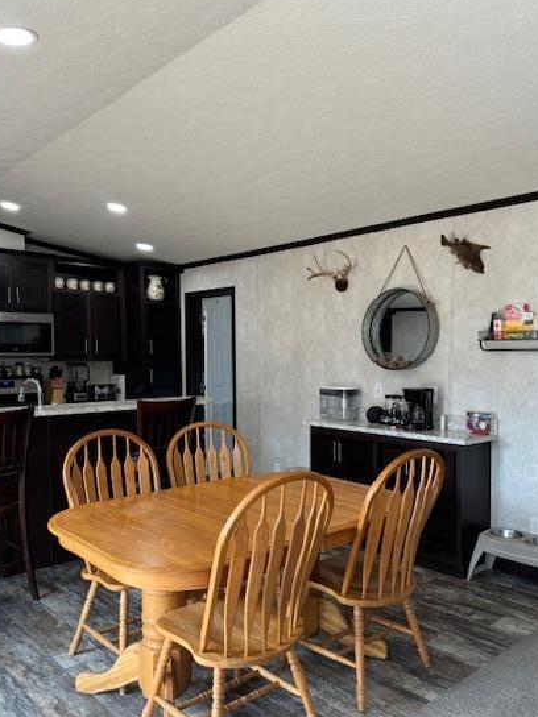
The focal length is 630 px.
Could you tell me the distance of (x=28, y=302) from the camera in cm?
617

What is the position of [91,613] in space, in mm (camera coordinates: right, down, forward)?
(-936, 1347, 3268)

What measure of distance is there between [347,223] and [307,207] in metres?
0.42

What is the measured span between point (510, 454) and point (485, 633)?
4.22 ft

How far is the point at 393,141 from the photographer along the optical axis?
131 inches

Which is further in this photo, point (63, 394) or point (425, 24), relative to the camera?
point (63, 394)

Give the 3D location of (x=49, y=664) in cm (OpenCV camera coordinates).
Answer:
(-98, 136, 275)

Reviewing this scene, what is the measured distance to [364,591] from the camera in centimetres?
233

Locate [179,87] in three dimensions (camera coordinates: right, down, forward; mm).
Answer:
(-415, -1263, 2978)

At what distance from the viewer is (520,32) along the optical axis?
228cm

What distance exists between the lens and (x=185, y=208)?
4.95m

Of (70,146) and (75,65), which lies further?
(70,146)

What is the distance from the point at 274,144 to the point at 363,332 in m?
1.81

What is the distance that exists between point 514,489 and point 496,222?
1729 mm

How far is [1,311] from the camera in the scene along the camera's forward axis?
5.98 m

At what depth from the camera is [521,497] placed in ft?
12.9

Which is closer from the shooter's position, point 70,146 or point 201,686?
point 201,686

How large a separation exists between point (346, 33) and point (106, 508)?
2106mm

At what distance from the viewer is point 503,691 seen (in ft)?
8.18

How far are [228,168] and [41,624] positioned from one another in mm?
2836

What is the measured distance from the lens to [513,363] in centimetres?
397

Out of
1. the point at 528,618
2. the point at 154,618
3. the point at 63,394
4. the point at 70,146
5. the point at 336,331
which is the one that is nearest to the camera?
the point at 154,618

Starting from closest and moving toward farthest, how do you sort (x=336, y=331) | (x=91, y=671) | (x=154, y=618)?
(x=154, y=618) → (x=91, y=671) → (x=336, y=331)
